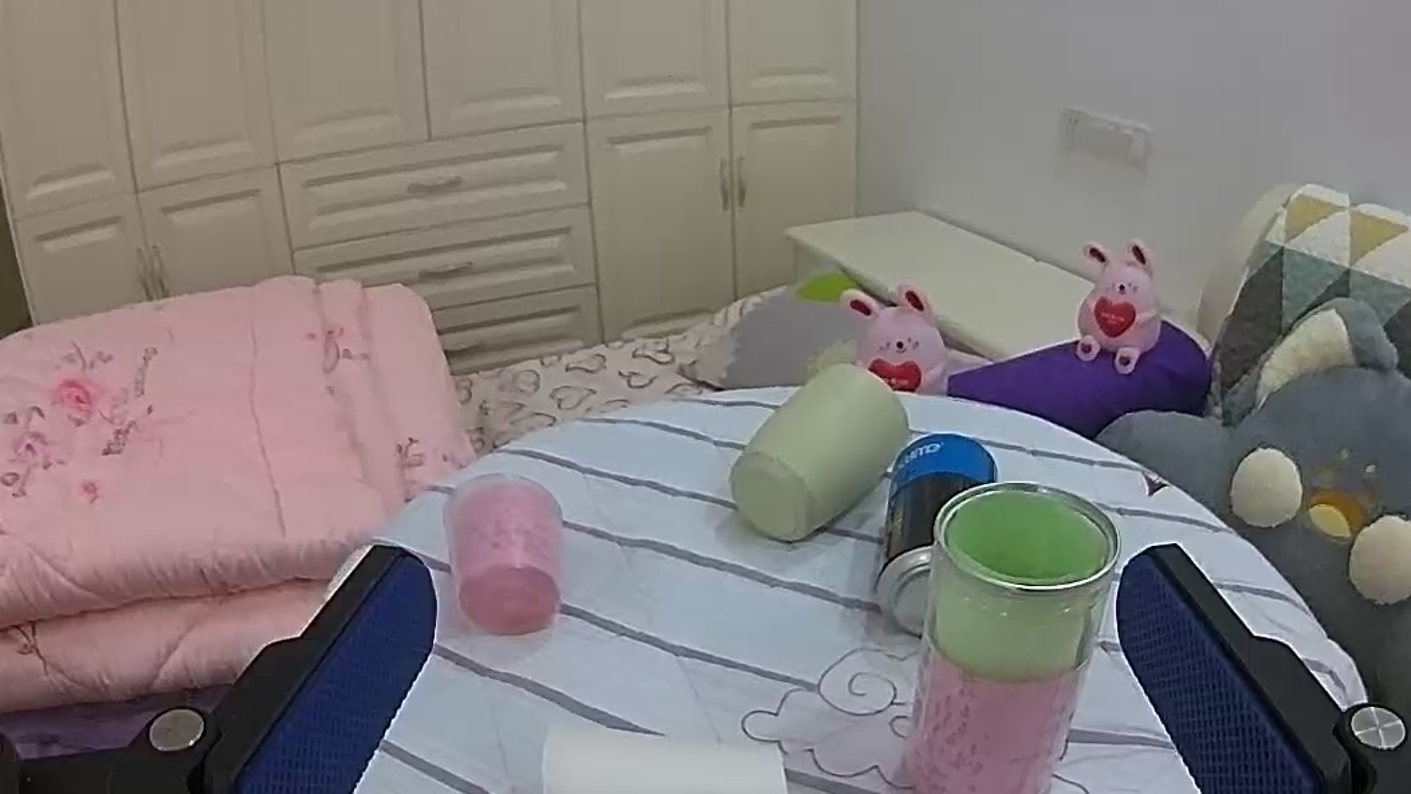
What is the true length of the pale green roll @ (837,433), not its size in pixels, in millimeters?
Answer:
close to 122 mm
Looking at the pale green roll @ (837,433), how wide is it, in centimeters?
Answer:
7.3 cm, roughly.
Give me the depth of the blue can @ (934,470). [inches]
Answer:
It's 17.7 in away.
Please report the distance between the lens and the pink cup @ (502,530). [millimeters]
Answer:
It's roughly 407 mm from the lens.
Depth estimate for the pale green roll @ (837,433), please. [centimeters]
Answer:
Close to 49.2 cm.
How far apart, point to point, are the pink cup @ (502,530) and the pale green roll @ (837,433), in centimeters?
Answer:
Roughly 20.3 cm.
